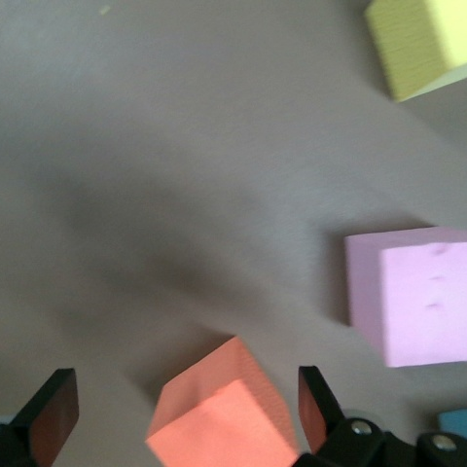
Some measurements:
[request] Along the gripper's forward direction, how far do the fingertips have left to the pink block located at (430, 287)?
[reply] 2.7 cm.
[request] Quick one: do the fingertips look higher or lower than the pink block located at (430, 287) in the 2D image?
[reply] Lower.
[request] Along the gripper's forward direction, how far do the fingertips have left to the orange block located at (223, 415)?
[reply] 2.4 cm.
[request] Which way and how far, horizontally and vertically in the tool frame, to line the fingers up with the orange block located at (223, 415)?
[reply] 1.6 cm to the right; 3.6 cm down.
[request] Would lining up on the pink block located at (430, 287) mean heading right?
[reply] Yes.
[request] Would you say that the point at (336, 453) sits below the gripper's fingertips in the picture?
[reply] Yes.
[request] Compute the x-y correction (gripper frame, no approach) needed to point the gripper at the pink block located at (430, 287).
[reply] 12.0 cm to the right; 3.0 cm up.
